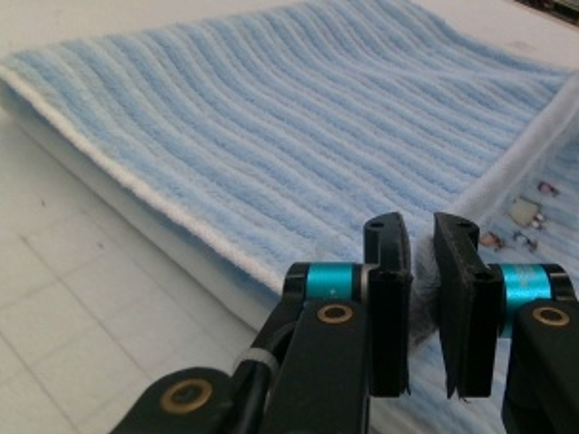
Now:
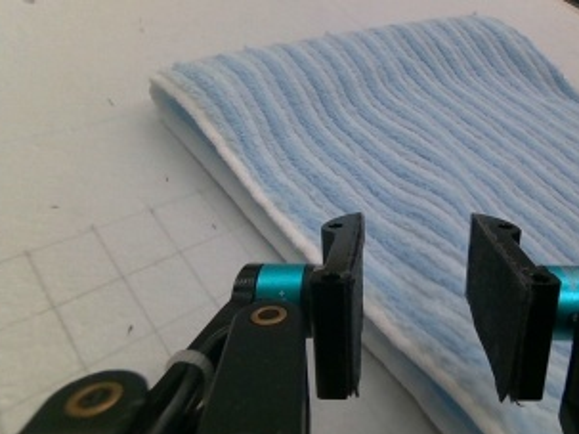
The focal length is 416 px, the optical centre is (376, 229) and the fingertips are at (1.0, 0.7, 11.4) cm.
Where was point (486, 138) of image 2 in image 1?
[388, 111]
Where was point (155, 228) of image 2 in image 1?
[29, 257]
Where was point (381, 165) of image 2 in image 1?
[279, 153]
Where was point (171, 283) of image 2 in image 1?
[48, 314]
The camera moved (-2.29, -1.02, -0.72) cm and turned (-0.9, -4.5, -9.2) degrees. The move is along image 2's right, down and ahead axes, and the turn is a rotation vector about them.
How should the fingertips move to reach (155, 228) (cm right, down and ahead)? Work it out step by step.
Match in image 1: (29, 257)
Lens distortion: small
Without the rotation = (29, 257) rotated by (0.9, 4.5, 9.2) degrees = (81, 199)
Shift in x = 81 − 155 = -74 px
Pixels from centre = 81 − 376 = -295 px
Depth = (focal length × move right − pixels from centre × move ahead) / shift = (416 × (-2.29) − (-295) × (-0.72)) / (-74) = (-952.64 − 212.4) / (-74) = -1165.04 / (-74) = 15.7 cm
Right of the camera = (x − centre x) × depth / focal length = (155 − 376) × 15.7 / 416 = -8.3 cm
Down from the camera = (y − centre y) × depth / focal length = (228 − 229) × 15.7 / 416 = 0.0 cm
From the fingertips = (right, down, depth) − fingertips = (-8.3, 0.0, 15.7) − (1.0, 0.7, 11.4) = (-9.3, -0.7, 4.3) cm
Would the fingertips close on that exact spot? no
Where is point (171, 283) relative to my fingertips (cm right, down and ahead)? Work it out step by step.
Match in image 1: (48, 314)
Lens distortion: small
Without the rotation = (48, 314) rotated by (0.9, 4.5, 9.2) degrees = (90, 255)
Shift in x = 90 − 171 = -81 px
Pixels from centre = 90 − 376 = -286 px
Depth = (focal length × move right − pixels from centre × move ahead) / shift = (416 × (-2.29) − (-286) × (-0.72)) / (-81) = (-952.64 − 205.92) / (-81) = -1158.56 / (-81) = 14.3 cm
Right of the camera = (x − centre x) × depth / focal length = (171 − 376) × 14.3 / 416 = -7.0 cm
Down from the camera = (y − centre y) × depth / focal length = (283 − 229) × 14.3 / 416 = 1.9 cm
From the fingertips = (right, down, depth) − fingertips = (-7.0, 1.9, 14.3) − (1.0, 0.7, 11.4) = (-8.0, 1.2, 2.9) cm
Would the fingertips close on that exact spot? no
